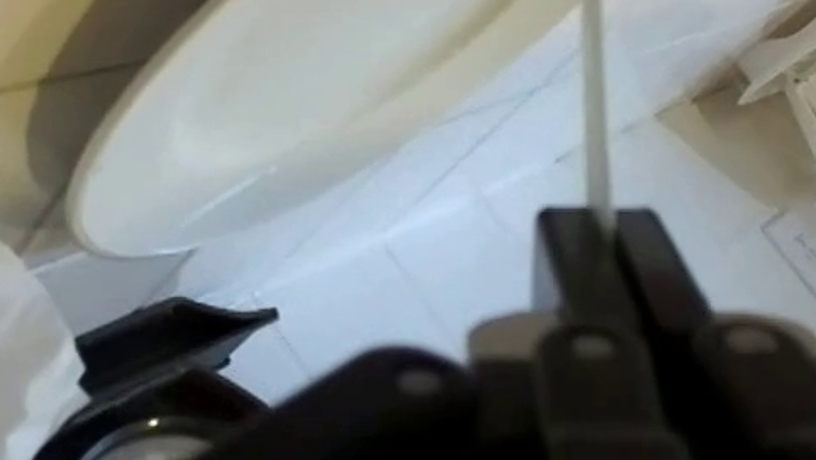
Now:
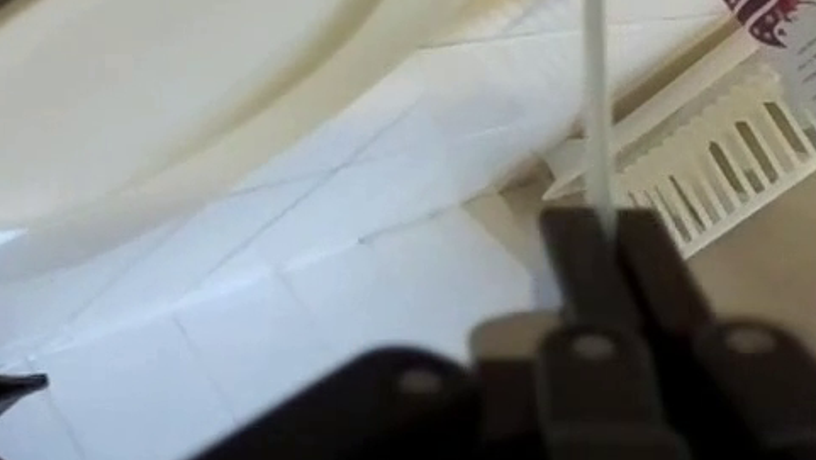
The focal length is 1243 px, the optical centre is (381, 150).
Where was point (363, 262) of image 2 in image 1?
[561, 180]
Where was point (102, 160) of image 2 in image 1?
[324, 101]
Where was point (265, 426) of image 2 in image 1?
on the gripper
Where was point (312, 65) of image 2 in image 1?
out of view
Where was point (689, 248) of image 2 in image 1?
out of view
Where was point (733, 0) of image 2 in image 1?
out of view
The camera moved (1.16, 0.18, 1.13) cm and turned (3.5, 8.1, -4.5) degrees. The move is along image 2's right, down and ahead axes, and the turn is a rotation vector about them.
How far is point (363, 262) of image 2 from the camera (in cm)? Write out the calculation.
In image 1: (561, 180)
Lens distortion: small
Corrected for the turn = (561, 180) rotated by (-3.5, -8.1, 4.5) degrees = (379, 263)
Disparity in x = 379 - 363 = 16 px
Pixels from centre = 379 - 381 = -2 px
Depth = (focal length · move right - pixels from centre · move ahead) / disparity = (1243 · 1.16 - (-2) · 1.13) / 16 = (1441.88 - (-2.26)) / 16 = 1444.14 / 16 = 90.3 cm
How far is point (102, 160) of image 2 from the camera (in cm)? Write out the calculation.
In image 1: (324, 101)
Lens distortion: small
Corrected for the turn = (324, 101) rotated by (-3.5, -8.1, 4.5) degrees = (147, 165)
Disparity in x = 147 - 102 = 45 px
Pixels from centre = 147 - 381 = -234 px
Depth = (focal length · move right - pixels from centre · move ahead) / disparity = (1243 · 1.16 - (-234) · 1.13) / 45 = (1441.88 - (-264.42)) / 45 = 1706.3 / 45 = 37.9 cm
